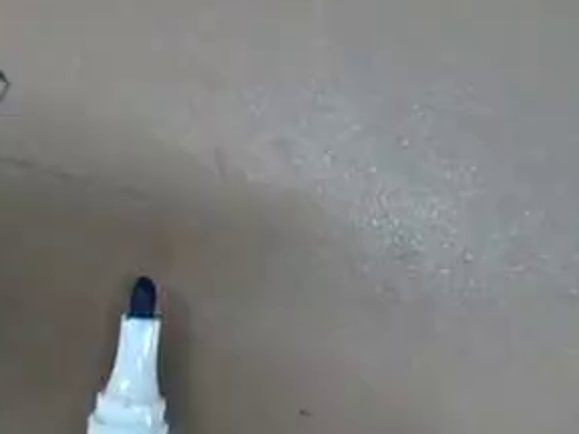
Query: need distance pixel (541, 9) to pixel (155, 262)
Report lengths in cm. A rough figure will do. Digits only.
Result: 8
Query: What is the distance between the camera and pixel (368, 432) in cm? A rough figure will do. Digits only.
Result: 15
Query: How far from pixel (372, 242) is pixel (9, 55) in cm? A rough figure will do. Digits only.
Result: 8
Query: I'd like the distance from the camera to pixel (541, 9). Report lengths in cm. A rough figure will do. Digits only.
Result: 15
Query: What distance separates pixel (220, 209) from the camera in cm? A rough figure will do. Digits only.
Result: 15
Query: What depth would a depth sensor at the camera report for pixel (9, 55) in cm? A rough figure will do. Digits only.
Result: 14
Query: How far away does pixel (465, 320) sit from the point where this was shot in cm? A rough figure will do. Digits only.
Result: 15
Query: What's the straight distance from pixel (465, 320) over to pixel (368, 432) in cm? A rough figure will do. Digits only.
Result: 3
